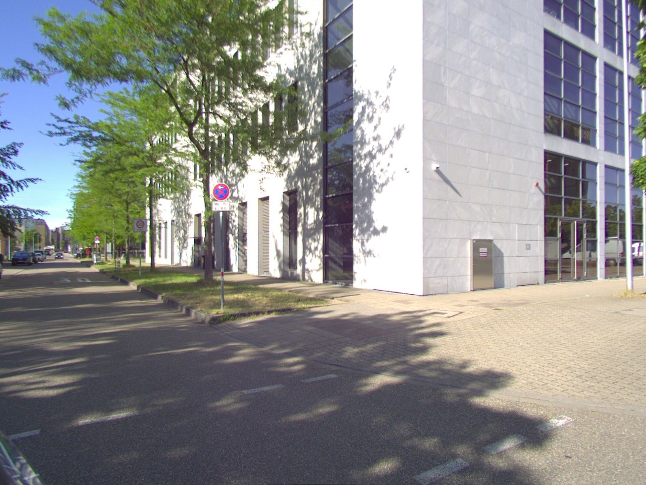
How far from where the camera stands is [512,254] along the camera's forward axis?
581 inches

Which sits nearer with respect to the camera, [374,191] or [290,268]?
[374,191]

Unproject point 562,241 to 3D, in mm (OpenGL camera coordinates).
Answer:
(9827, 45, -16691)

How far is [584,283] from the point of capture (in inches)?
653

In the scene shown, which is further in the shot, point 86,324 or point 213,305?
point 213,305

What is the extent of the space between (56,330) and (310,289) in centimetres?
855

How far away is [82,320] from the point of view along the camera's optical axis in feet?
30.4

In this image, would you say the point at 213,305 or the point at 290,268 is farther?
the point at 290,268

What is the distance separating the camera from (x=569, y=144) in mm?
17143

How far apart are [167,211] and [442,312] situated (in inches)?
1494

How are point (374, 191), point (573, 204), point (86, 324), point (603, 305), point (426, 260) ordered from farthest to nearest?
point (573, 204) > point (374, 191) > point (426, 260) > point (603, 305) > point (86, 324)

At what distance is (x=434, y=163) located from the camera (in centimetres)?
1253

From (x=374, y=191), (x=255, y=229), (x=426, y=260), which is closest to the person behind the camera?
(x=426, y=260)

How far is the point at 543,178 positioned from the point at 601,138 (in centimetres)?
561

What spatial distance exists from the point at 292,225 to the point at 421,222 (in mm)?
9139

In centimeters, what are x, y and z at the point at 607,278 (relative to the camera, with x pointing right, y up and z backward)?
(1315, -161, -1883)

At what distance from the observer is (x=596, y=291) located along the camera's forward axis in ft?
44.3

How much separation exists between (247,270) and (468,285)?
14446 millimetres

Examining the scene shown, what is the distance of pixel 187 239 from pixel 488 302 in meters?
29.2

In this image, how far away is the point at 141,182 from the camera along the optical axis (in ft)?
71.6

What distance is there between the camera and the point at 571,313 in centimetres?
849

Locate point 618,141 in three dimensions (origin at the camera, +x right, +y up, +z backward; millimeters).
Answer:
(14426, 4814, -19868)

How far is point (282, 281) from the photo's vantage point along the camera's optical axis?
61.9ft
